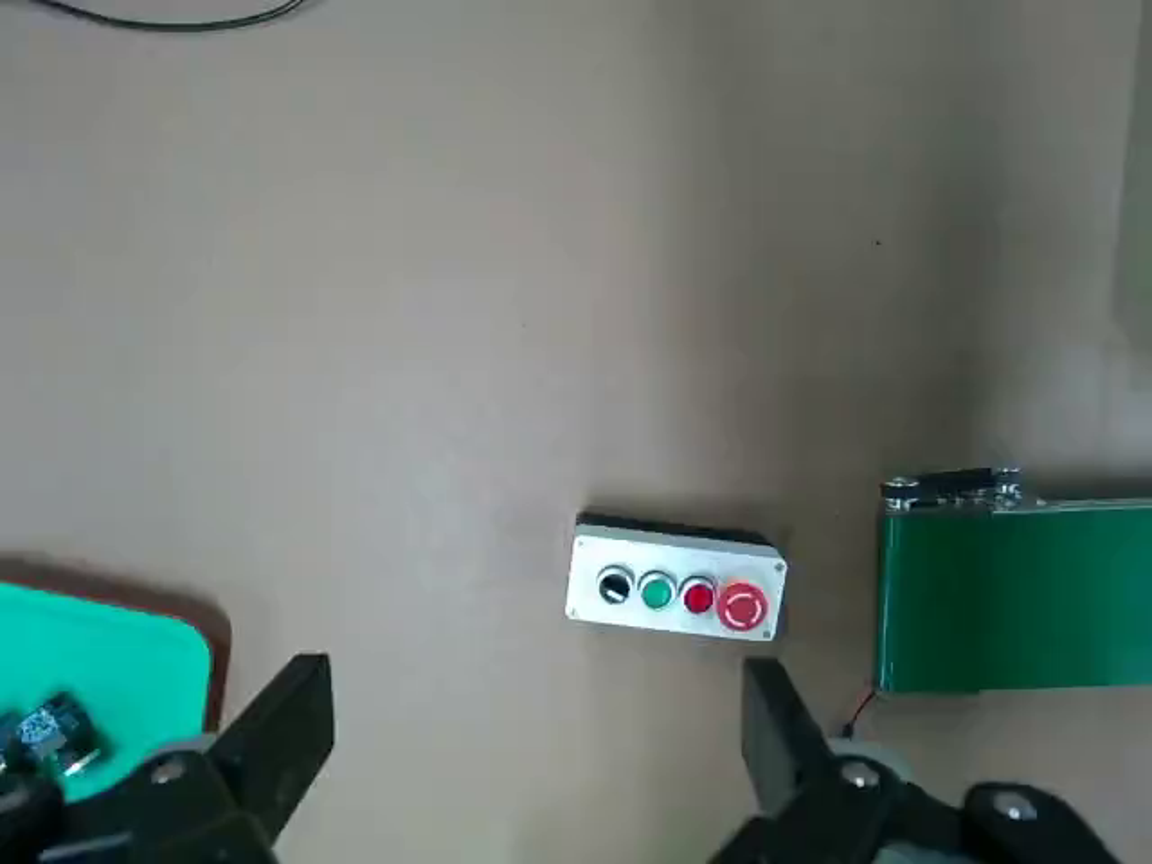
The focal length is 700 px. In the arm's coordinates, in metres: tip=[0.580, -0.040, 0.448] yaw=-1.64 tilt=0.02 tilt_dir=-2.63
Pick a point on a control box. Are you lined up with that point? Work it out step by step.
Control box: pixel (641, 575)
Spot straight below the gripper: (572, 425)
Gap right in the image ≈ 0.055 m
Gap up in the image ≈ -0.112 m
Image right, in the arm's axes = (cos(yaw), sin(yaw)) = (cos(-1.64), sin(-1.64)) = (-0.069, -0.998)
Image up, in the arm's axes = (-sin(yaw), cos(yaw)) = (0.998, -0.069)
Move = gap right × image right + gap up × image up = 0.055 × (-0.069, -0.998) + (-0.112) × (0.998, -0.069) = (-0.116, -0.047) m
Goal = tip + move = (0.580, -0.040) + (-0.116, -0.047) = (0.464, -0.087) m
Length of the move = √((-0.116)² + (-0.047)²) = 0.125 m
Lined up (within 0.02 m)? 0.125 ≥ 0.02, so no
